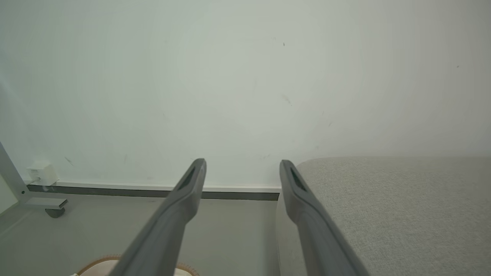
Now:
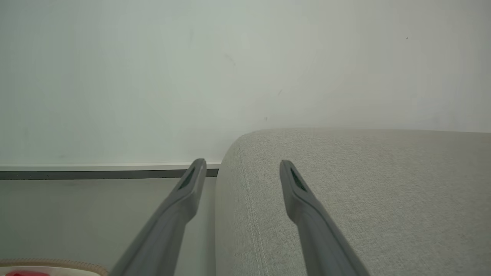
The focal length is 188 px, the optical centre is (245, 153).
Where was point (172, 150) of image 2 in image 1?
[233, 175]
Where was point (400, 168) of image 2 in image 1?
[455, 193]
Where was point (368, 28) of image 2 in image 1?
[415, 63]
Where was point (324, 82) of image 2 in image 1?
[374, 113]
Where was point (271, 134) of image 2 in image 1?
[328, 162]
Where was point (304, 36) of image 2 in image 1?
[352, 76]
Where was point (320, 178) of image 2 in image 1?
[377, 200]
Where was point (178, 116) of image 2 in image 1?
[241, 147]
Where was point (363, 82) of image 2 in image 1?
[415, 110]
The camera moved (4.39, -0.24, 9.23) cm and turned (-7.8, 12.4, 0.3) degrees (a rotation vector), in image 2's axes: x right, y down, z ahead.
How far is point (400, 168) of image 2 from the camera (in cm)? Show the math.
Match in image 1: (455, 193)
Lens distortion: too large to triangulate
Depth ≈ 27.6 cm
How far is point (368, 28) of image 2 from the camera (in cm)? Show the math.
Match in image 1: (415, 63)
Lens distortion: too large to triangulate
Depth ≈ 51.8 cm
